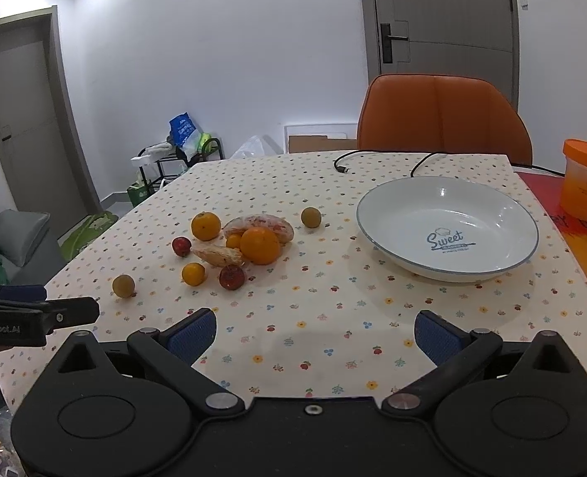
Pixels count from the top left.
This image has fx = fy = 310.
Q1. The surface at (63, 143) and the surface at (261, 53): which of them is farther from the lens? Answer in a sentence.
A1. The surface at (63, 143) is deeper.

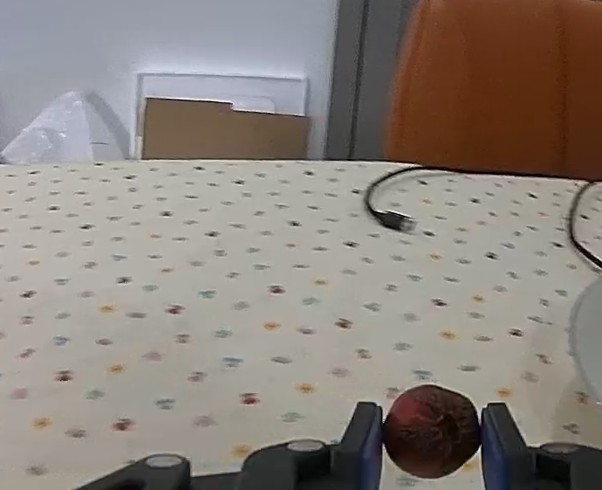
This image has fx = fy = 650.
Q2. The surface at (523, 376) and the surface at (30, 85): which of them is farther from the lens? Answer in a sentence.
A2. The surface at (30, 85) is deeper.

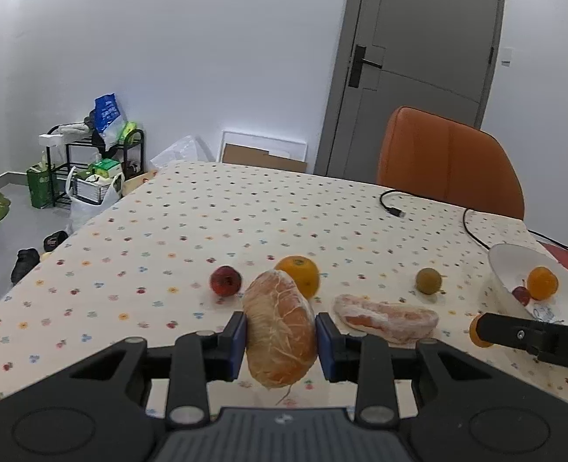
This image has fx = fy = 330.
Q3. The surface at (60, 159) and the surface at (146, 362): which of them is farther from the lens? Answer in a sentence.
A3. The surface at (60, 159) is deeper.

